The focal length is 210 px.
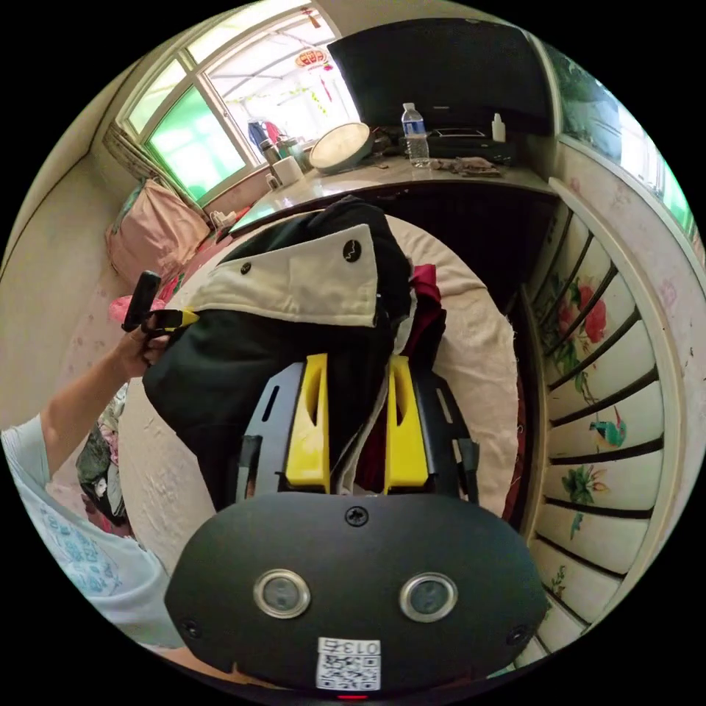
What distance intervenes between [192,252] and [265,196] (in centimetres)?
92.4

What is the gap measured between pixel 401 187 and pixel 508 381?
2.056 feet

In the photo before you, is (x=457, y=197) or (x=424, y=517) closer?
(x=424, y=517)

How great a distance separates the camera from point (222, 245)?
98.2cm

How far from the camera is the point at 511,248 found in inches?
23.39

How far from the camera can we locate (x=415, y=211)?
57.7cm

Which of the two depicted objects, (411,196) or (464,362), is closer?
(464,362)

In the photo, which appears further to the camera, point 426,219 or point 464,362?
point 426,219

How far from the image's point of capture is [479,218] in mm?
526

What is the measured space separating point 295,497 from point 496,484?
248mm

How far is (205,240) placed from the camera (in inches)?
51.83

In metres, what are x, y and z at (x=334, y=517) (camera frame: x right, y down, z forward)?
(-0.005, 0.041, 0.044)

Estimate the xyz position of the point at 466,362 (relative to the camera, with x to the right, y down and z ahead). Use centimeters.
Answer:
(15.2, 0.5, 25.3)

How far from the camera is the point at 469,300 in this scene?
0.963 ft

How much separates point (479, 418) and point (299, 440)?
0.758 ft

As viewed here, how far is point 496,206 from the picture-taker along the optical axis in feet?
1.494

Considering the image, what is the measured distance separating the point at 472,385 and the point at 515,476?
0.433 ft

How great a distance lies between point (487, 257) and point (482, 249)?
53 millimetres

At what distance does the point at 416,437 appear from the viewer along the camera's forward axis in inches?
2.81

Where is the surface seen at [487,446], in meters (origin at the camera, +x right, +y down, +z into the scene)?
(0.158, 0.103, 0.201)

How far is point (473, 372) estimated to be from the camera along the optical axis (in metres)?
0.245

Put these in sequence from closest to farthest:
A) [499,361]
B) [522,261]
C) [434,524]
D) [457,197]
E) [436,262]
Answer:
[434,524] → [499,361] → [436,262] → [457,197] → [522,261]

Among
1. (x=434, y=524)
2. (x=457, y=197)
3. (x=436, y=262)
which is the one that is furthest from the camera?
(x=457, y=197)
